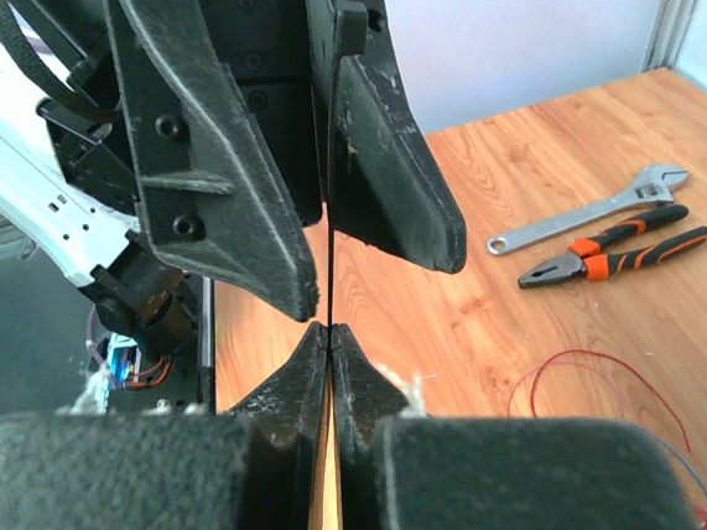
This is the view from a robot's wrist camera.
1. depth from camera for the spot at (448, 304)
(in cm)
About 51.7 cm
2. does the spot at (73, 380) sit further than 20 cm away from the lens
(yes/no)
Yes
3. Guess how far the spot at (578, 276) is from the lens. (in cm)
About 50.9 cm
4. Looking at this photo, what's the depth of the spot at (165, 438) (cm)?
About 3.3 cm
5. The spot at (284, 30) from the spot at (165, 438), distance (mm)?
About 149 mm
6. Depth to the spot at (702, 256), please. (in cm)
About 50.3 cm
